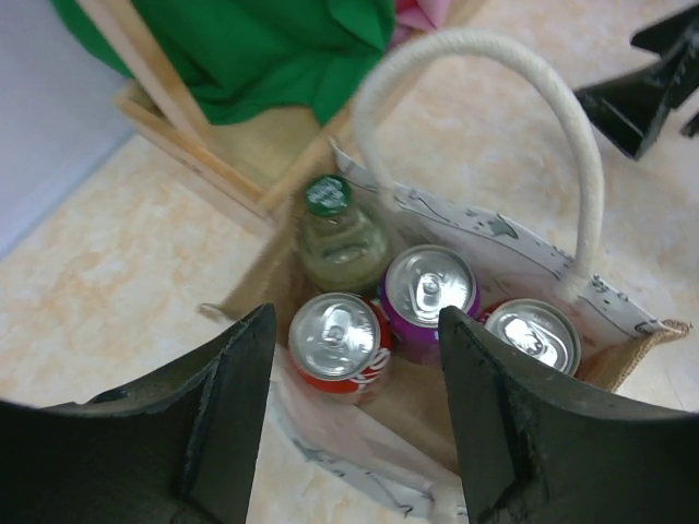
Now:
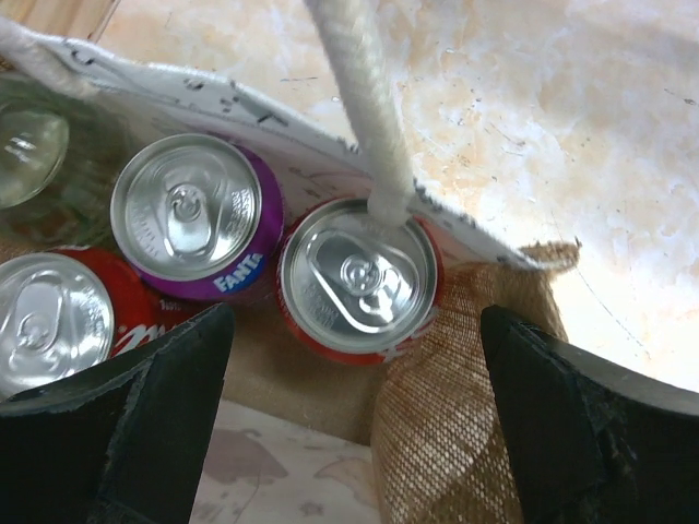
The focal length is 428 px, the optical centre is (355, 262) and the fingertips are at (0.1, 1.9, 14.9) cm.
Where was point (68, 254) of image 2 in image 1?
[359, 297]
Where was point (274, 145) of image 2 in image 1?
[489, 252]
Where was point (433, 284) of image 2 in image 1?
[576, 363]
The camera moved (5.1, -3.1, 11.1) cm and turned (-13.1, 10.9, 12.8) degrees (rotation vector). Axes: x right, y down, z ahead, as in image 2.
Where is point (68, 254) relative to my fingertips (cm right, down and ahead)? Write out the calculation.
In image 1: (359, 297)
Lens distortion: small
Without the rotation = (359, 297) rotated by (13.1, -10.9, -12.8) degrees = (274, 206)
Parallax in x = 274 - 68 = 206 px
Pixels from centre = 274 - 355 = -81 px
Depth = (focal length * move right - pixels from centre * move ahead) / parallax = (428 * 5.1 - (-81) * 11.1) / 206 = (2182.8 - (-899.1)) / 206 = 3081.9 / 206 = 15.0 cm
Right of the camera = (x - centre x) * depth / focal length = (68 - 355) * 15.0 / 428 = -10.1 cm
Down from the camera = (y - centre y) * depth / focal length = (254 - 262) * 15.0 / 428 = -0.3 cm
From the fingertips = (right, down, depth) - fingertips = (-10.1, -0.3, 15.0) - (0.1, 1.9, 14.9) = (-10.2, -2.2, 0.1) cm
Is that point where the fingertips would close? no
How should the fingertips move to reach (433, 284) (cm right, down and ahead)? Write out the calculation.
In image 1: (576, 363)
Lens distortion: small
Without the rotation = (576, 363) rotated by (13.1, -10.9, -12.8) degrees = (484, 222)
Parallax in y = 222 - 284 = -62 px
Pixels from centre = 222 - 262 = -40 px
Depth = (focal length * move down - pixels from centre * move ahead) / parallax = (428 * (-3.1) - (-40) * 11.1) / (-62) = (-1326.8 - (-444)) / (-62) = -882.8 / (-62) = 14.2 cm
Right of the camera = (x - centre x) * depth / focal length = (433 - 355) * 14.2 / 428 = 2.6 cm
Down from the camera = (y - centre y) * depth / focal length = (284 - 262) * 14.2 / 428 = 0.7 cm
From the fingertips = (right, down, depth) - fingertips = (2.6, 0.7, 14.2) - (0.1, 1.9, 14.9) = (2.5, -1.2, -0.7) cm
Is that point where the fingertips would close? maybe
